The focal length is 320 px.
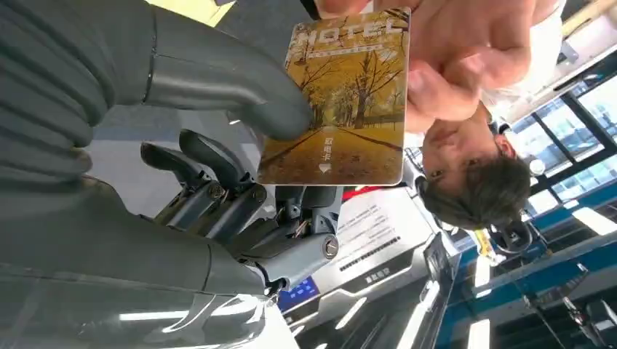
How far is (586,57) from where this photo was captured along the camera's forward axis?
230.4 centimetres

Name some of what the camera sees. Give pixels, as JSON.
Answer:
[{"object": "yellow hotel card", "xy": [342, 94]}]
